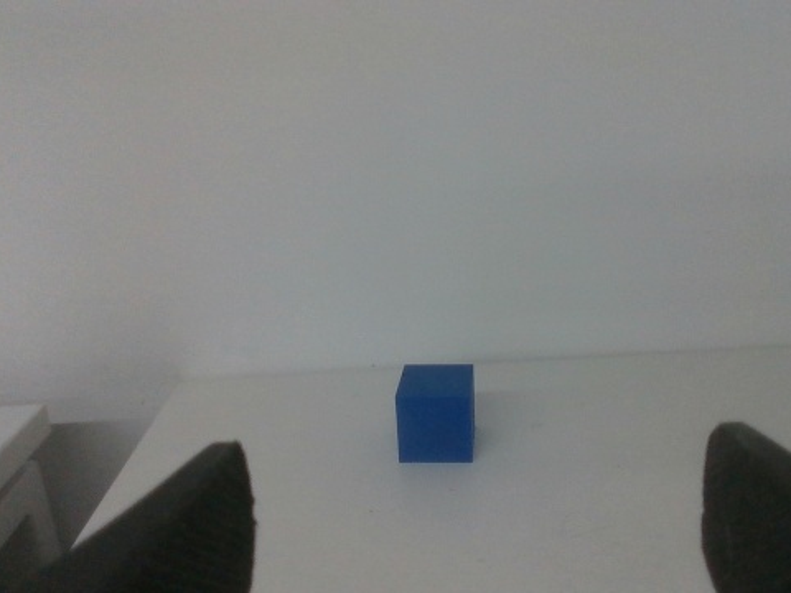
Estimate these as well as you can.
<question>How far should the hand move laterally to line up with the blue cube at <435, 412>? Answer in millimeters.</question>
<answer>Left: 19 millimeters</answer>
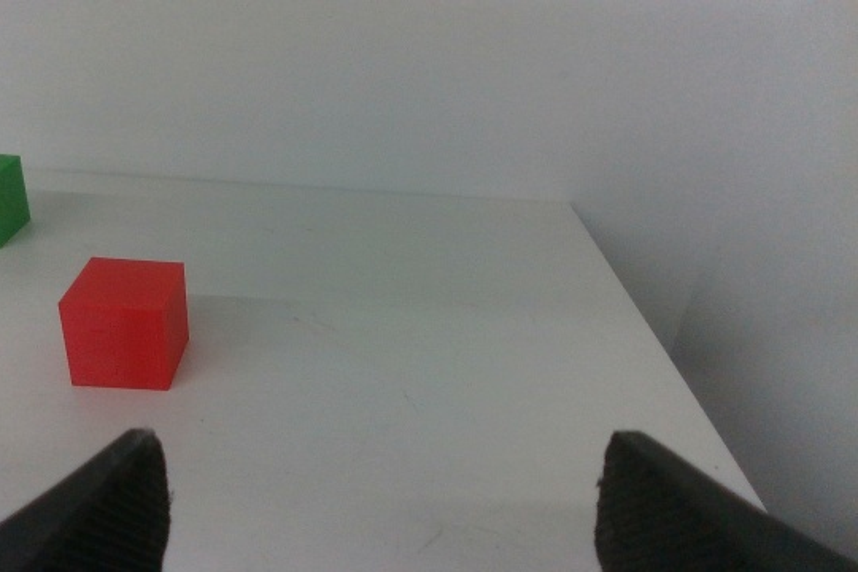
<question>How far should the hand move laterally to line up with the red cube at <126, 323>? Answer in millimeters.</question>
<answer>Left: 119 millimeters</answer>
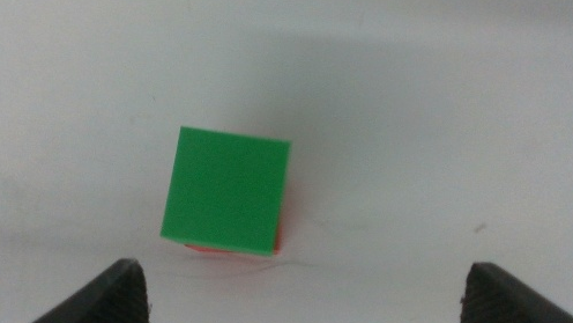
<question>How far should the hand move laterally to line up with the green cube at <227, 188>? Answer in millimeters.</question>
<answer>Left: 30 millimeters</answer>
